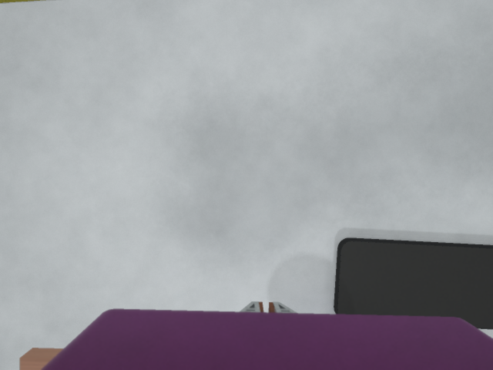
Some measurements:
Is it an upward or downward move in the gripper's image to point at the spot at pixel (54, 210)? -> up
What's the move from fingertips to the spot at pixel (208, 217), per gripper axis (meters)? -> left 0.04 m, up 0.02 m, forward 0.16 m
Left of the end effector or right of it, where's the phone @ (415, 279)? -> right
